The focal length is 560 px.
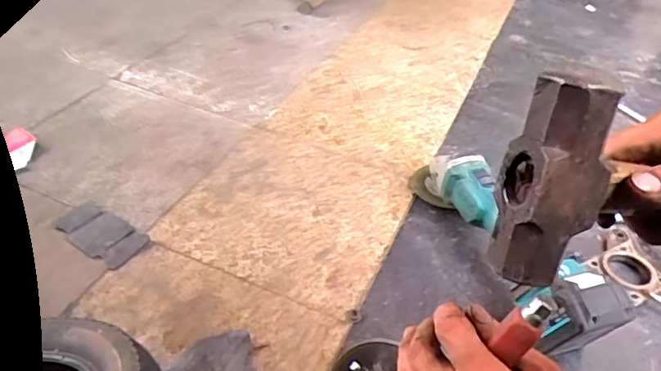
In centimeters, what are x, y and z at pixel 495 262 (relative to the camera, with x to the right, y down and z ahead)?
(9.7, 4.6, 32.9)

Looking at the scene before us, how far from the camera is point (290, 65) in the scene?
110.7 centimetres

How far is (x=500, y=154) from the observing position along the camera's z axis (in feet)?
3.236

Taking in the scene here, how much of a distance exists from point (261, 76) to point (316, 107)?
0.456ft

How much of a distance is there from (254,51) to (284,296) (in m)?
0.623

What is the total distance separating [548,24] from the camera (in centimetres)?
143.0

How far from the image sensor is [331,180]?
2.822 feet

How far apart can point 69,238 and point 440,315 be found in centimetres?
54.0

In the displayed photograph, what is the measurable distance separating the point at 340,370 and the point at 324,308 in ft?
0.532

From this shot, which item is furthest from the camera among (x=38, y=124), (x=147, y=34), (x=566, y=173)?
(x=147, y=34)

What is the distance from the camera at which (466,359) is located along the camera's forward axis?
33.8 cm

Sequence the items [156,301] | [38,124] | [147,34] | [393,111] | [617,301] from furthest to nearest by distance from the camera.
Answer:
1. [147,34]
2. [393,111]
3. [38,124]
4. [156,301]
5. [617,301]

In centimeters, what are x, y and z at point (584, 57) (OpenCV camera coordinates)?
(59.9, -30.2, 131.4)

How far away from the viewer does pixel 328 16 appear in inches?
51.93

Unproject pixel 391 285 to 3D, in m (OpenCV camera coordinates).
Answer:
(0.078, 0.128, 0.711)

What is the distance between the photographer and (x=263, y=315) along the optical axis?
66.1 cm

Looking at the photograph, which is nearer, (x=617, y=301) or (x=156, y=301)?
(x=617, y=301)

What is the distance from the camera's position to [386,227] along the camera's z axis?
0.794 m

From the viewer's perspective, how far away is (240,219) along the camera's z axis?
77.6 cm

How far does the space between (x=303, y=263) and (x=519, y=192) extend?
1.447 ft

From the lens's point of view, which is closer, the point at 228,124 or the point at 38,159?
the point at 38,159

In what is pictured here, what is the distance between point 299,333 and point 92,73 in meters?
0.661

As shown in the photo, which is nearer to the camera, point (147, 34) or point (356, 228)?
point (356, 228)
